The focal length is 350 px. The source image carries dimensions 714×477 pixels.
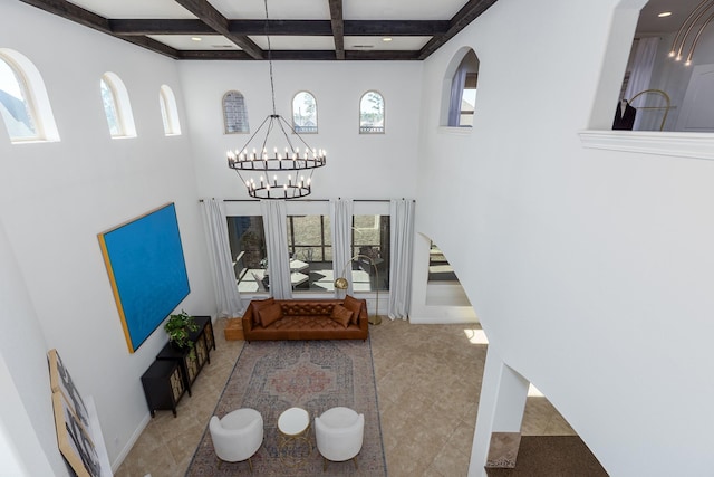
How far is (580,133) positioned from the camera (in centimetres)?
240

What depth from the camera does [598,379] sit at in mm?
2318

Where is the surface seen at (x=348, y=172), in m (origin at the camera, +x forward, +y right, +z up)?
(7.66, -0.18, 1.44)

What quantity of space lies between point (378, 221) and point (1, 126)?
6.19m

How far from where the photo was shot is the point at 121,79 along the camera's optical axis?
5.16m

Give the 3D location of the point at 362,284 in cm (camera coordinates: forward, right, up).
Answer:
(871, 13, -114)

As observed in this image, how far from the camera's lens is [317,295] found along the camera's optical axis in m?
8.56

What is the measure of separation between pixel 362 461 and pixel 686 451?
416 centimetres

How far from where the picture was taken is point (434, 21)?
4.89 meters

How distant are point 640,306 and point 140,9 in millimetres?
5811

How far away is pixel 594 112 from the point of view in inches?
92.6

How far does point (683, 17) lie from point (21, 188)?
7.45 m

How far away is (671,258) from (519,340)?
1.82 metres

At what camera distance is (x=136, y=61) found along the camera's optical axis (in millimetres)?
5516

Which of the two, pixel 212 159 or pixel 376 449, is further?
pixel 212 159

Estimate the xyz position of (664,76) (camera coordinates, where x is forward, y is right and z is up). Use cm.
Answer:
(432, 381, 201)

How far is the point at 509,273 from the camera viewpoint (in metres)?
3.48

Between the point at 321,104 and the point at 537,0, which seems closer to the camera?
the point at 537,0

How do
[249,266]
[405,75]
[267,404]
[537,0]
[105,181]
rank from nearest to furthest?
[537,0], [105,181], [267,404], [405,75], [249,266]

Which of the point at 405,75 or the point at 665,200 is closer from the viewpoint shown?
the point at 665,200

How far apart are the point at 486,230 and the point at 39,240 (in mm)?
4850

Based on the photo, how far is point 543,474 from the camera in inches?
179

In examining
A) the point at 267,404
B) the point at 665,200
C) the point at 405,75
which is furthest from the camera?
the point at 405,75
